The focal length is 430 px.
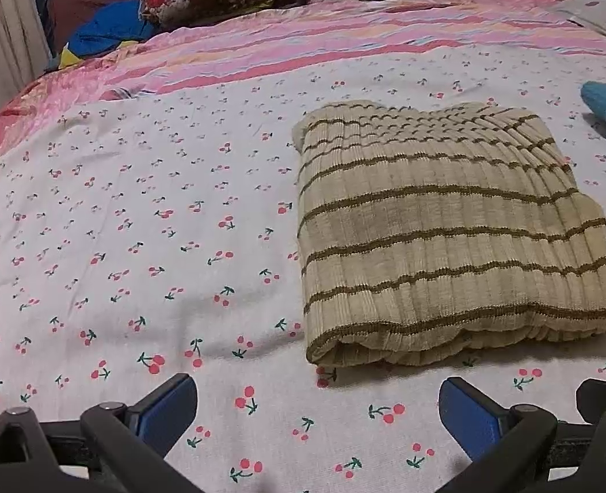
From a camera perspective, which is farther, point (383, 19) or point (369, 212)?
point (383, 19)

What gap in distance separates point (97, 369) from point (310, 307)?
145mm

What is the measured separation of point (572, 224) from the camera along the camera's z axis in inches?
8.49

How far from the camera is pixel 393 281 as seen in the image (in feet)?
0.730

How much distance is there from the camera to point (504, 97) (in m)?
0.465

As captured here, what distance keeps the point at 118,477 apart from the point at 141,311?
0.682ft

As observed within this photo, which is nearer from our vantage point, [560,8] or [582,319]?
[582,319]

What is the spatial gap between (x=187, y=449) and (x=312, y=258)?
0.126 metres

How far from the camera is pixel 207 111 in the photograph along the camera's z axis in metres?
0.538

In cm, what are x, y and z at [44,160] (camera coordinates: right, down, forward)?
(-34.1, -11.9, 48.4)

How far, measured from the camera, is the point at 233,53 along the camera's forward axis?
2.482 ft

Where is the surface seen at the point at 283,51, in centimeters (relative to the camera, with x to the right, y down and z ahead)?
(-3.7, -34.8, 70.8)

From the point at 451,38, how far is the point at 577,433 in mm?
751

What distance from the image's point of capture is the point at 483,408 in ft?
0.338

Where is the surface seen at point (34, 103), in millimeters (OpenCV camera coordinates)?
(-679, -374, 885)

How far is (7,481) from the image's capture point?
5.3 cm

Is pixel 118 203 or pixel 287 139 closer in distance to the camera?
pixel 118 203

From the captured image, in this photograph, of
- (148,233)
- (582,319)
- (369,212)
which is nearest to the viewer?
(582,319)

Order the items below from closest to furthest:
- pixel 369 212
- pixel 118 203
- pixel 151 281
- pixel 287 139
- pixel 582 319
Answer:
1. pixel 582 319
2. pixel 369 212
3. pixel 151 281
4. pixel 118 203
5. pixel 287 139

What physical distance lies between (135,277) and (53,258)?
0.352ft

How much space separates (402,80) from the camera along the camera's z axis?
0.511m

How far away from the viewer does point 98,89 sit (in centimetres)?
79.2

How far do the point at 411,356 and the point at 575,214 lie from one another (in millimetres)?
131
